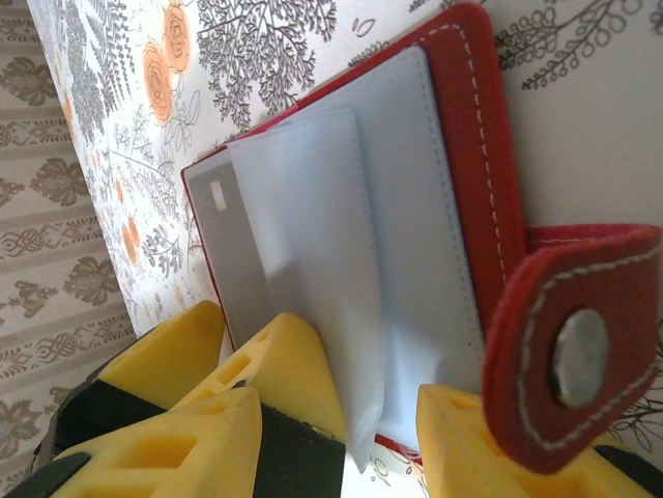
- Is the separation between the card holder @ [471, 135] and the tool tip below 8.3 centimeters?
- Yes.
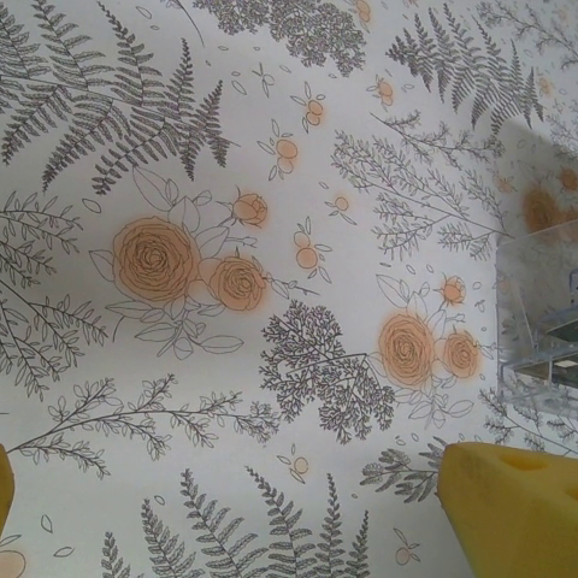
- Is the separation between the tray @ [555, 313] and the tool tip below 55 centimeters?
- Yes.
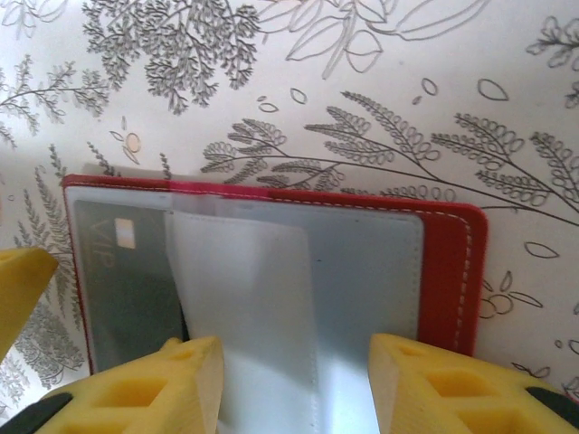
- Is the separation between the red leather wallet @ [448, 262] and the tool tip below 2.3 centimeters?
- No.
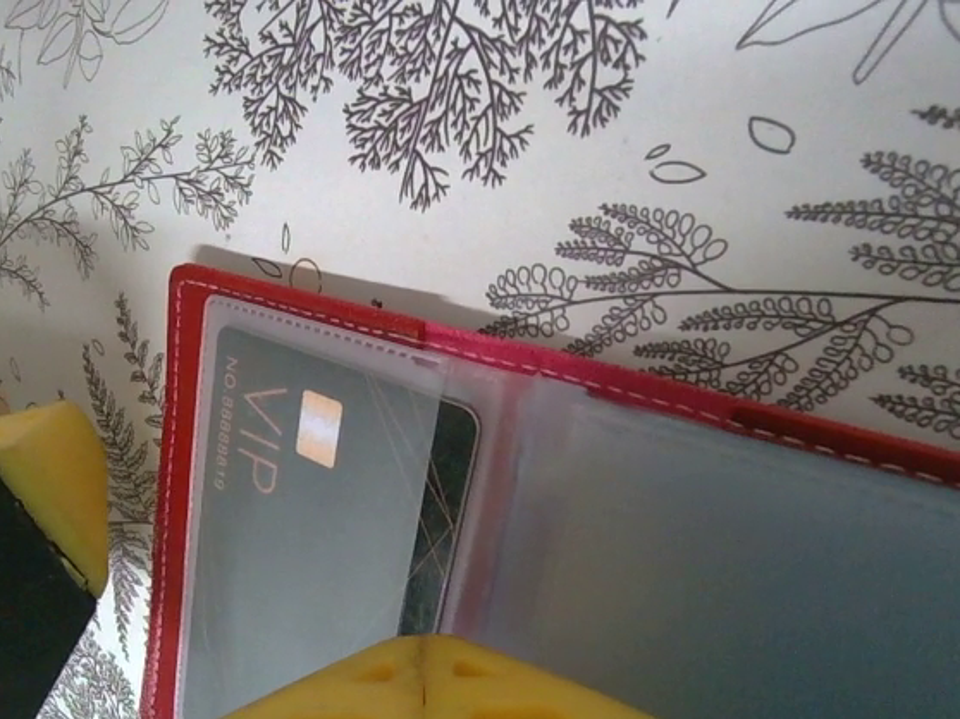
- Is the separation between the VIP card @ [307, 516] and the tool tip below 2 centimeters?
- No.
